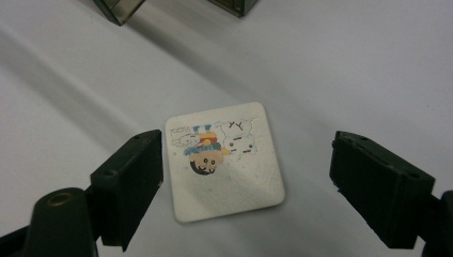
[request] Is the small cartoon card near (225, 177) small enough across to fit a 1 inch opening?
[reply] no
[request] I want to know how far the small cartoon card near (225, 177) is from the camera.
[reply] around 12.4 centimeters
